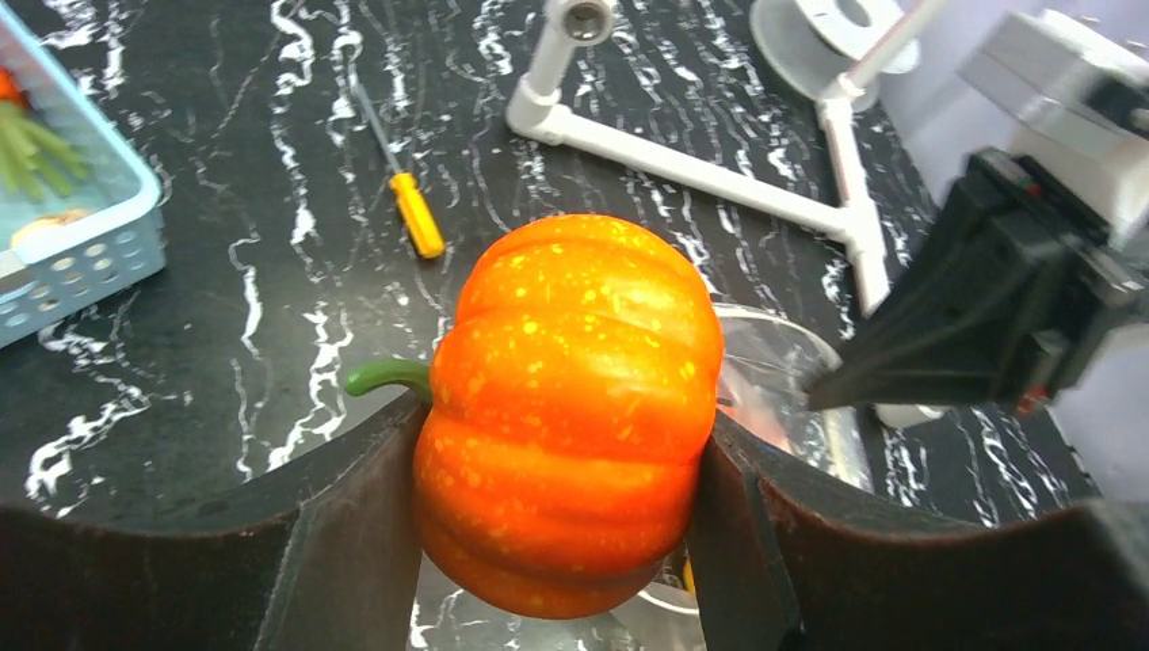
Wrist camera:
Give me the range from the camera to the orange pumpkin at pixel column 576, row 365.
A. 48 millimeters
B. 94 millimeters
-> B
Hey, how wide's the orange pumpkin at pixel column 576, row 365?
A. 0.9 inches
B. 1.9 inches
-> B
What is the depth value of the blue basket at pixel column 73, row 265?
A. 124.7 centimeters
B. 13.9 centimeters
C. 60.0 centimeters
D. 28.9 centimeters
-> D
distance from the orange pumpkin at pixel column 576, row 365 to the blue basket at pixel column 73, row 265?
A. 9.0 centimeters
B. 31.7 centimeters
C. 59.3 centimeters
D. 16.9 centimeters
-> B
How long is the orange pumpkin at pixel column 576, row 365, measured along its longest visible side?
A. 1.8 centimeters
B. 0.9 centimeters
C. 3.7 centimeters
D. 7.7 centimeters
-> D
